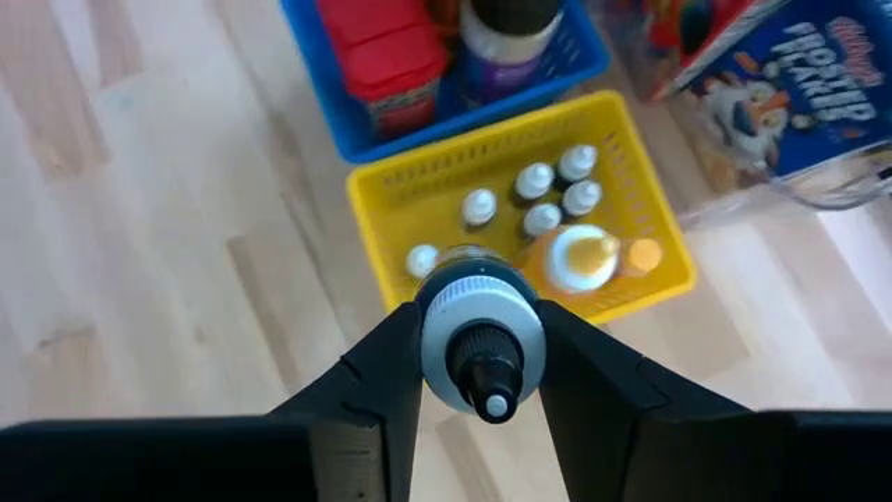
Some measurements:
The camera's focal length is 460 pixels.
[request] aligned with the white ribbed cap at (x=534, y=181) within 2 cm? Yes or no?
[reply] No.
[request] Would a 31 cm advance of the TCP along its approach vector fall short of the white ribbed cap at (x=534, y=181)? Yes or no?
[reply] No.
